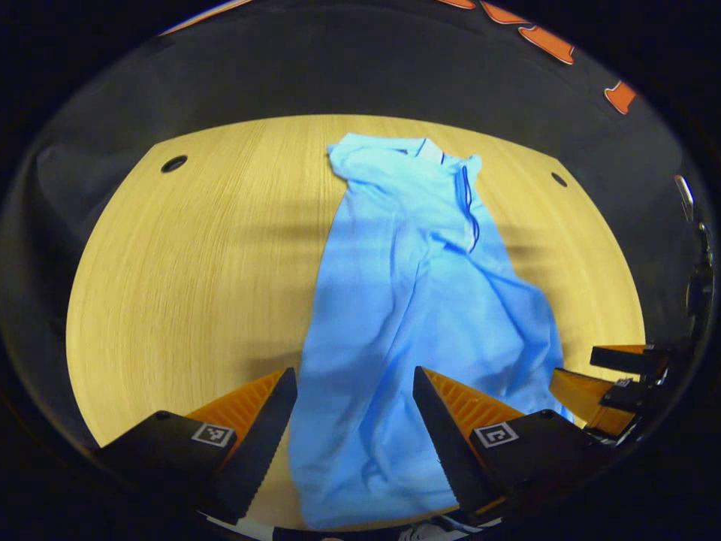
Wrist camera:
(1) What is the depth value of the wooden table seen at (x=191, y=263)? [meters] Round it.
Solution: 0.22 meters
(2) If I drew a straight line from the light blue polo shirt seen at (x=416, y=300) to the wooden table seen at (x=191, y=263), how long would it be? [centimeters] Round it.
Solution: 25 centimeters
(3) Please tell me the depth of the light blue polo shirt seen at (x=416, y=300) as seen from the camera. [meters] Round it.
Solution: 0.22 meters
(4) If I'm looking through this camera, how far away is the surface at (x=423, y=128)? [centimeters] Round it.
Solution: 39 centimeters
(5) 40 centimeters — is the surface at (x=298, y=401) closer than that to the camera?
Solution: yes
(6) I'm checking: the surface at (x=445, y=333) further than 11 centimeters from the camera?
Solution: yes
